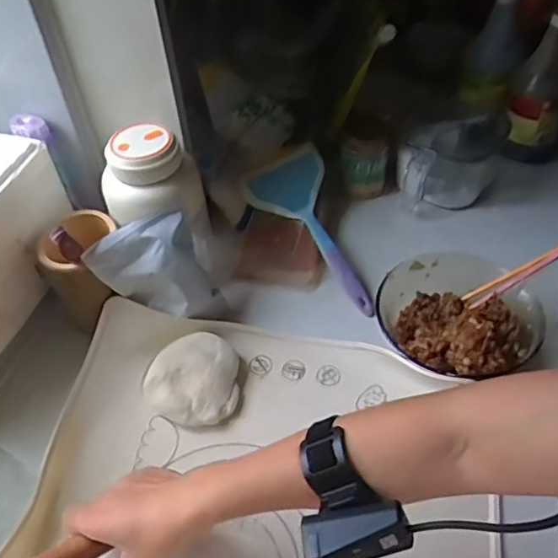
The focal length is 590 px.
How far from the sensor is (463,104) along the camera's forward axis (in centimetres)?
95.3

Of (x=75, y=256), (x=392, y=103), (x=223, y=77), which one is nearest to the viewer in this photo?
(x=75, y=256)

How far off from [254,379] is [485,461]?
33.7 centimetres

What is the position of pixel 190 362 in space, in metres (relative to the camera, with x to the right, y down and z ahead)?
(-0.096, 0.091, 0.635)

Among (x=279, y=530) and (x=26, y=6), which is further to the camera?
(x=26, y=6)

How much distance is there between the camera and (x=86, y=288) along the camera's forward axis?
0.652 m

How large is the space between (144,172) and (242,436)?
301 mm

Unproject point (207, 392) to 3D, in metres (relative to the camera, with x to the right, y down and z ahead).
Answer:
(-0.075, 0.120, 0.618)

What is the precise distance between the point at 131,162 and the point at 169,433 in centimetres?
29.3

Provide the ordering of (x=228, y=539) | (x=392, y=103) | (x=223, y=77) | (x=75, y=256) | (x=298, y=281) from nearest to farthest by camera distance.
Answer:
(x=228, y=539) → (x=75, y=256) → (x=298, y=281) → (x=223, y=77) → (x=392, y=103)

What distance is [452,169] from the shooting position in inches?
32.56

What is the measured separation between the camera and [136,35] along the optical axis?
654mm

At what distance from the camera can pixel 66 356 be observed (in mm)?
772

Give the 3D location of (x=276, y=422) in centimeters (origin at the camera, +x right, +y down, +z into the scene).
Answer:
(-0.2, 15.4, 63.1)

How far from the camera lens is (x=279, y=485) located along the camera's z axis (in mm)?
433

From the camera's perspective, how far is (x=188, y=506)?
439 millimetres

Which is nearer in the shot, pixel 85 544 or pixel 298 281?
pixel 85 544

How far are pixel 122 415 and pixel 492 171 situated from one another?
1.971ft

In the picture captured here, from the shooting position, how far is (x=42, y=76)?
2.218 feet

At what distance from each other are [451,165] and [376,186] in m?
0.108

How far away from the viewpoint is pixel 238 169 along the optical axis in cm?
86.5

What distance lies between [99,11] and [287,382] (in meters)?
0.462

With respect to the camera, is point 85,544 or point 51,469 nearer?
point 85,544
